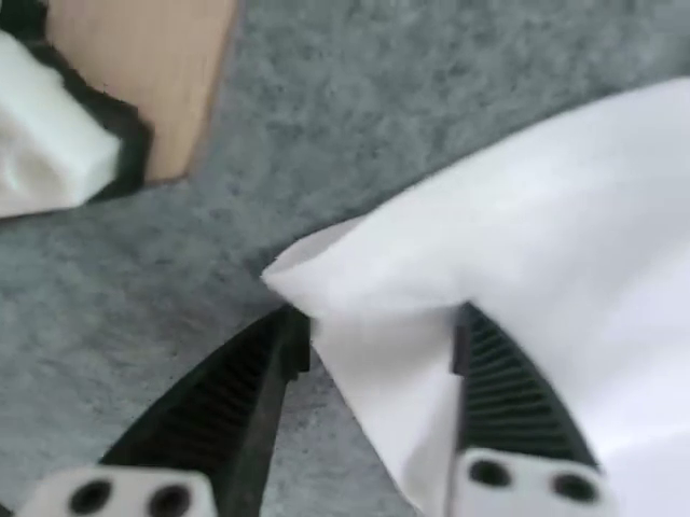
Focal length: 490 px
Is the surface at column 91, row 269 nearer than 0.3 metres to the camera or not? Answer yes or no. yes
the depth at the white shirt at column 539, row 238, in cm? 10.8 centimetres
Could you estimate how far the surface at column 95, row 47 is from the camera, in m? 0.092 metres
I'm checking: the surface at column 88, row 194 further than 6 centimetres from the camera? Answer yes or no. yes
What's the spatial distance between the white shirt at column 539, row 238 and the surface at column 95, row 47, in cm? 9.8 centimetres
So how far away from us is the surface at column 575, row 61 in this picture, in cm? 8.7 centimetres
